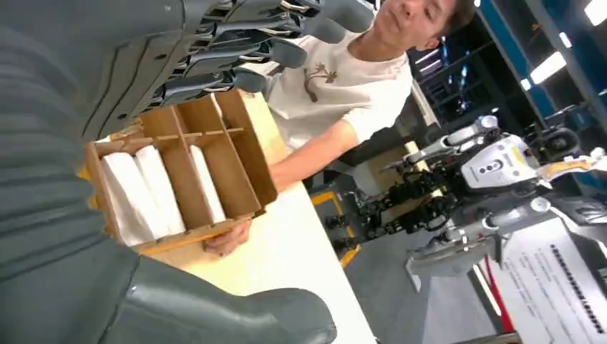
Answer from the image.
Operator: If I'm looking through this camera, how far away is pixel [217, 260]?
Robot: 42.2 cm
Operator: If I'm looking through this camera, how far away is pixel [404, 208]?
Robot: 231.0 cm
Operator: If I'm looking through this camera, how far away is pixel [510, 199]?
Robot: 193.6 cm
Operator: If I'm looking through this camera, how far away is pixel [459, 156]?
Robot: 205.9 cm
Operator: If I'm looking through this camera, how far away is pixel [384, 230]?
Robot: 227.0 cm
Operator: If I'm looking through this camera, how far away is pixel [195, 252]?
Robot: 39.8 cm
